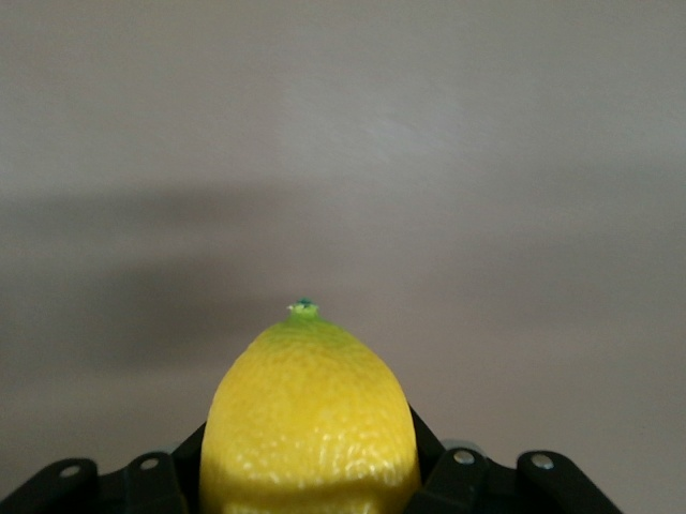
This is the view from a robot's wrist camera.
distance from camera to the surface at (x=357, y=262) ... 35.0 centimeters.
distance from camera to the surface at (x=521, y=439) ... 41.4 centimeters.
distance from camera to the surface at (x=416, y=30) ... 31.6 centimeters.
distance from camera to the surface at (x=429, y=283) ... 36.3 centimeters.
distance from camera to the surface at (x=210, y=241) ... 33.0 centimeters.
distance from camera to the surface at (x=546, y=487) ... 9.4 centimeters.
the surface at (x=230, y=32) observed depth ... 29.9 centimeters.
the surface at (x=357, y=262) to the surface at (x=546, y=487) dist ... 26.4 centimeters.
